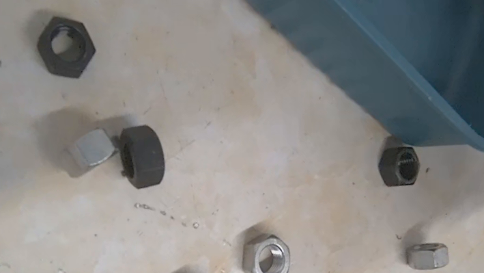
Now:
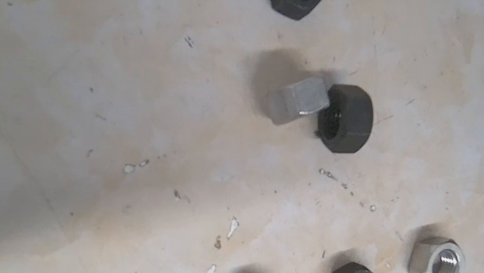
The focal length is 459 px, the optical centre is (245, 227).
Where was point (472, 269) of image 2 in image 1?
[303, 253]
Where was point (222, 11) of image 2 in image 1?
[1, 86]
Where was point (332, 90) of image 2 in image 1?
[120, 136]
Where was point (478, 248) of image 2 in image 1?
[304, 233]
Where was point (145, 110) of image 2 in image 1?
out of view
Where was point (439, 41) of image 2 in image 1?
[223, 65]
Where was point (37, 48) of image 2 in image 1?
out of view
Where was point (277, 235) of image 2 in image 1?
out of view
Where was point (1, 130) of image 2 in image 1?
out of view
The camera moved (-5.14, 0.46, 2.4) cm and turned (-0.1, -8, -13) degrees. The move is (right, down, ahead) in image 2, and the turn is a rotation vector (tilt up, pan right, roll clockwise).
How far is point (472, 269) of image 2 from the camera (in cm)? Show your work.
Same point in image 1: (303, 253)
Lens distortion: small
Without the rotation = (303, 253) rotated by (0.1, 8, 13) degrees = (362, 273)
Shift in x = 362 − 472 = -110 px
Pixels from centre = 362 − 245 = 117 px
Depth = (focal length × move right − pixels from centre × move ahead) / shift = (459 × (-5.14) − 117 × 2.4) / (-110) = (-2359.26 − 280.8) / (-110) = -2640.06 / (-110) = 24.0 cm
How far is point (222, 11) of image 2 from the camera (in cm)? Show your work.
Same point in image 1: (1, 86)
Lens distortion: small, but non-square pixels can throw off triangulation
Depth ≈ 17.9 cm
